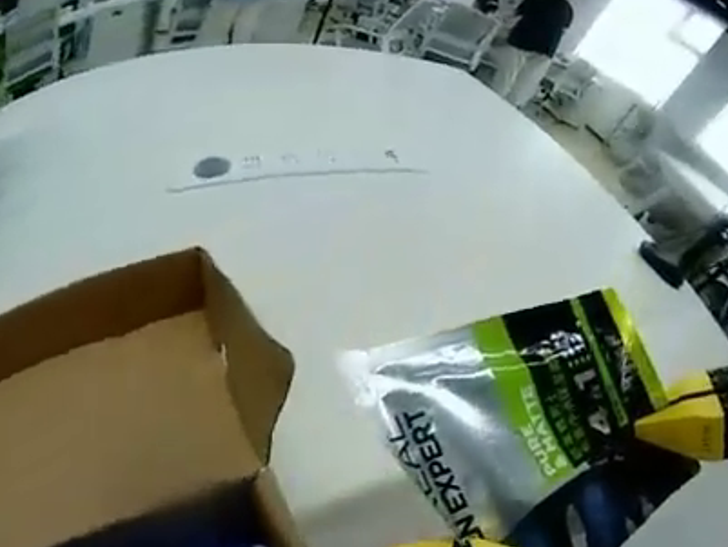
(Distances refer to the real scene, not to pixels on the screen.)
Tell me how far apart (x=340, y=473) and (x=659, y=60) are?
507.0cm

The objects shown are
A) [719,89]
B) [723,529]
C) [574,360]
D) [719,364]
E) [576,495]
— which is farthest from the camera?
[719,89]

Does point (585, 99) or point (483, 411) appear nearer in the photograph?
point (483, 411)

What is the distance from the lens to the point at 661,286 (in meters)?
0.455

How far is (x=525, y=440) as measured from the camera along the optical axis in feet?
0.408

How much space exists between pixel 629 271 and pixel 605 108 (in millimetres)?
4415

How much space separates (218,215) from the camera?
12.83 inches

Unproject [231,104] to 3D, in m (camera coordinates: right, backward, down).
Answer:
(-0.200, -0.491, -0.246)

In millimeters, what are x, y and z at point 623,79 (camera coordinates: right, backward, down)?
(2784, -3409, -2578)

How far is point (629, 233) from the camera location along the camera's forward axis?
538mm

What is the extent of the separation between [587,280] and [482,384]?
337 mm

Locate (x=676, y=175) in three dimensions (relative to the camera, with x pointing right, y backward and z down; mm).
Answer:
(1520, -1454, -624)

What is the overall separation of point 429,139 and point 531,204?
17.5 centimetres

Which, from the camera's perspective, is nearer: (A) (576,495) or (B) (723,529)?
(A) (576,495)

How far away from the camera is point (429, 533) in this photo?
0.176m

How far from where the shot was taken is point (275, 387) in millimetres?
117

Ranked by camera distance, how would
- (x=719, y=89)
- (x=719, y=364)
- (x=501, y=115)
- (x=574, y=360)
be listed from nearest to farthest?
(x=574, y=360) → (x=719, y=364) → (x=501, y=115) → (x=719, y=89)

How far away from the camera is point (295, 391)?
22.7 centimetres

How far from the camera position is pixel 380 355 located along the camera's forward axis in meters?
0.137

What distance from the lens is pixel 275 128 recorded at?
456 mm

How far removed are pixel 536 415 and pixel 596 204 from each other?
22.68 inches

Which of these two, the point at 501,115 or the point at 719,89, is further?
the point at 719,89

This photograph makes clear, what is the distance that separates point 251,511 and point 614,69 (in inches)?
202.97
